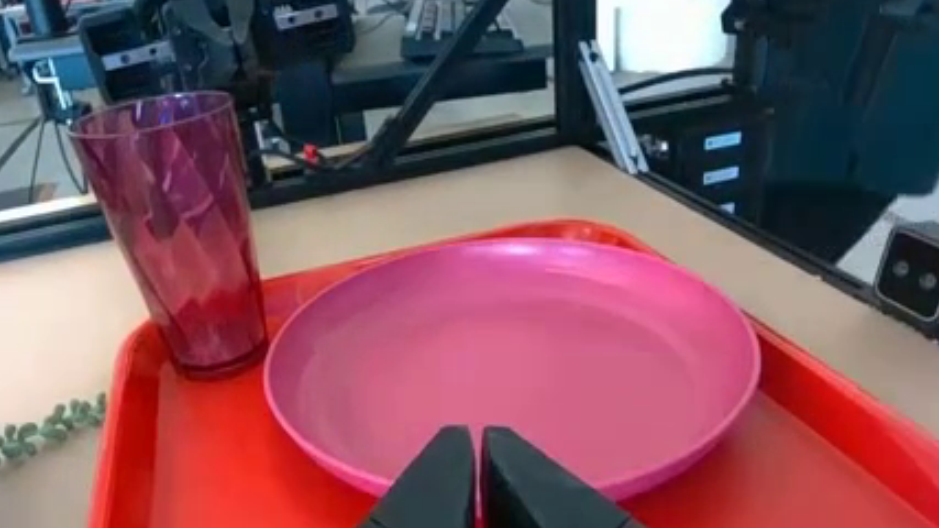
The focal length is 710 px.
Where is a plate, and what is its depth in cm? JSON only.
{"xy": [564, 339], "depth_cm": 42.6}
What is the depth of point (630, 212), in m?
0.61
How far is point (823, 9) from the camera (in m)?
0.76
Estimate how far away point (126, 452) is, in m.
0.36
